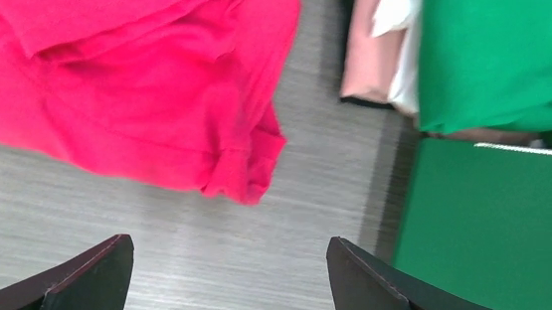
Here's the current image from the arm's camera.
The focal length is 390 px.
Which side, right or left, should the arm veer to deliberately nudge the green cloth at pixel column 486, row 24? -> right
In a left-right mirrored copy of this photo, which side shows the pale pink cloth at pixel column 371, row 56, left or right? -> left
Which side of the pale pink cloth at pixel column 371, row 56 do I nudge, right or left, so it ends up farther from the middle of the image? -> left
